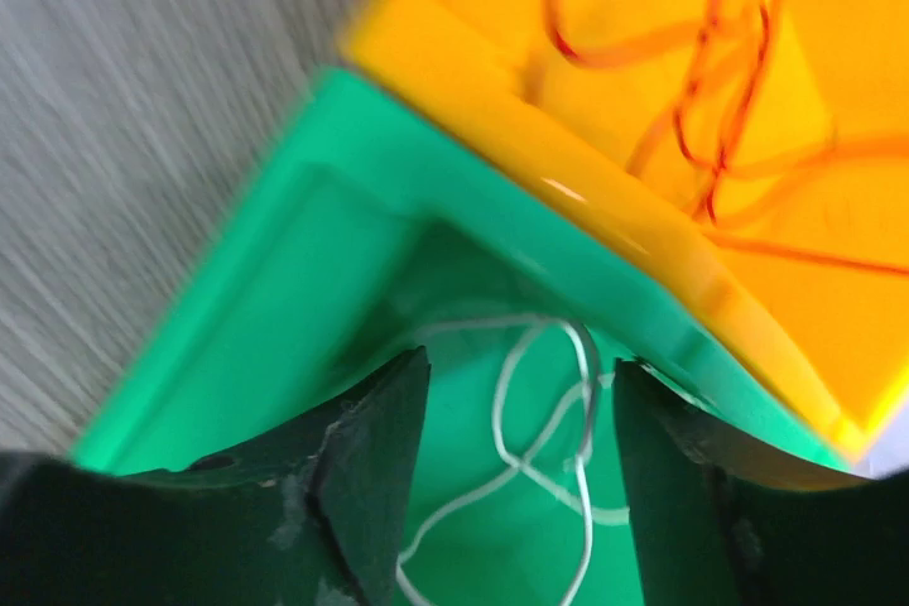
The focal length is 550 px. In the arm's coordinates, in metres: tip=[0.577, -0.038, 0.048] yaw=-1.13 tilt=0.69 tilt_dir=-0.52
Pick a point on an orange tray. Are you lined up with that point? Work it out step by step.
Orange tray: pixel (874, 253)
Going straight down, the gripper lands at: (473, 327)
Error right in the picture ~ 0.127 m
Error up in the picture ~ 0.013 m
Picture right, in the arm's axes = (cos(yaw), sin(yaw)) = (cos(-1.13), sin(-1.13)) = (0.427, -0.904)
Picture up, in the arm's axes = (-sin(yaw), cos(yaw)) = (0.904, 0.427)
Move = error right * picture right + error up * picture up = 0.127 * (0.427, -0.904) + 0.013 * (0.904, 0.427) = (0.066, -0.109) m
Target = tip + move = (0.577, -0.038) + (0.066, -0.109) = (0.643, -0.147) m
Distance to move = sqrt(0.066**2 + (-0.109)**2) = 0.127 m
Lined up (within 0.02 m)? 0.127 >= 0.02, so no
